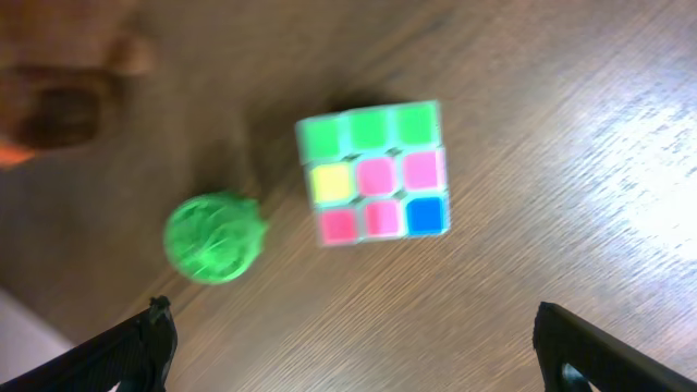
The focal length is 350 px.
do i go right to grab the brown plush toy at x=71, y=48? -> no
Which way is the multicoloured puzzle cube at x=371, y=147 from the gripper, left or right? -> Easy: right.
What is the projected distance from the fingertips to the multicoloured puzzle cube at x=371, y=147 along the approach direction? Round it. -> About 7 cm, forward only.
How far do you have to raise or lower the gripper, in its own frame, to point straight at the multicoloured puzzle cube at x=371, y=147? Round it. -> Shift 3 cm up.
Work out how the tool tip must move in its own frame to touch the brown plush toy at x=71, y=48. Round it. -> Shift 13 cm left, 7 cm up and 11 cm forward.
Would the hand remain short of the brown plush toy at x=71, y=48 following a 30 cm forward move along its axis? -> no
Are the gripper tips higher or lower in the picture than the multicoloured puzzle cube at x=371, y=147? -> In the picture, the gripper tips appear lower than the multicoloured puzzle cube at x=371, y=147.
